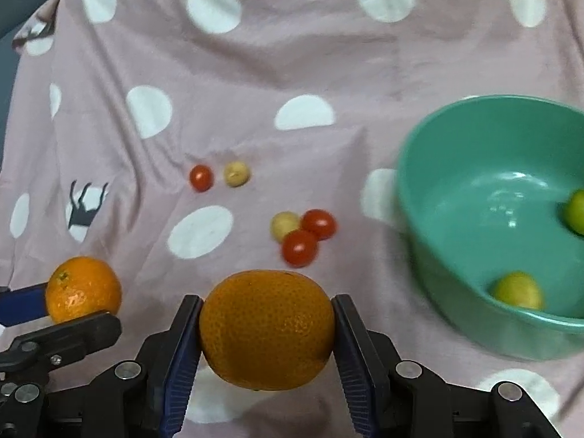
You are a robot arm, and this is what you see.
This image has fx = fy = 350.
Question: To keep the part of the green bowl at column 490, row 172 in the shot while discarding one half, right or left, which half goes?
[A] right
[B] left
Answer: [B] left

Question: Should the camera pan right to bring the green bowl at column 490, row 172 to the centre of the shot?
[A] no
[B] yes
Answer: [B] yes

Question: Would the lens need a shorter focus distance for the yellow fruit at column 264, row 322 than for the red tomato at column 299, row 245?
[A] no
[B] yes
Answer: [B] yes

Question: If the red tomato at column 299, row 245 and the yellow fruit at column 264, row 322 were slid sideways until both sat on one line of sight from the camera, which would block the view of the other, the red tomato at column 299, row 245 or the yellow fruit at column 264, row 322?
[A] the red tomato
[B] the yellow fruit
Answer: [B] the yellow fruit

